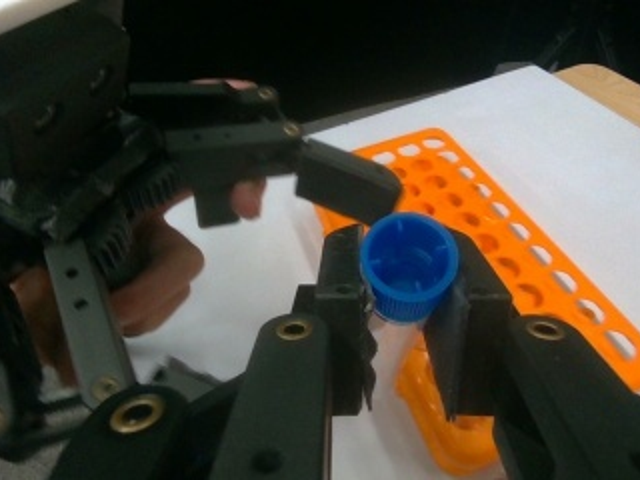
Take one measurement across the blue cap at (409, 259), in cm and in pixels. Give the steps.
Actual size ≈ 2.2 cm
Endpoints: (409, 213), (409, 323)
Size in pixels = 323 - 213 = 110 px
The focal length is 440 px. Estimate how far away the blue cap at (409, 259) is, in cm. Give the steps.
Depth = focal length · actual size / size in pixels = 440 · 2.2 / 110 = 8.8 cm
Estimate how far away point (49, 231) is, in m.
0.120
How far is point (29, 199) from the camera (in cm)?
12.4
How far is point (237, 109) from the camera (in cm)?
17.5
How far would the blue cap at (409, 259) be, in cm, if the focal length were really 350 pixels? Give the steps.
Depth = focal length · actual size / size in pixels = 350 · 2.2 / 110 = 7.0 cm
